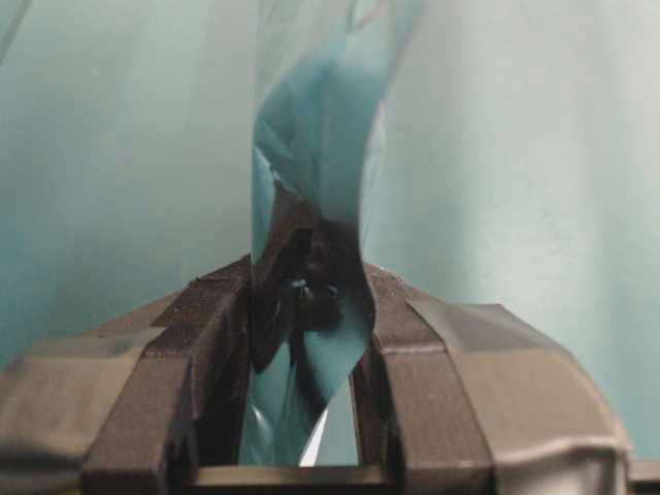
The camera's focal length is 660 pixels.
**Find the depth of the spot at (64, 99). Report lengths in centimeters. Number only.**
19.6

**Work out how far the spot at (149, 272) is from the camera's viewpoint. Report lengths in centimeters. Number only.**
17.0

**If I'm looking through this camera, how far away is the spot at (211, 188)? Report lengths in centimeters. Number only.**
18.4

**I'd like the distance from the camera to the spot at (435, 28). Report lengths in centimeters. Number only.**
22.3

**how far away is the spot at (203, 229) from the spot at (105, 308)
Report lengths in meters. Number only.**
0.033

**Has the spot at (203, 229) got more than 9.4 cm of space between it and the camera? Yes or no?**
Yes.

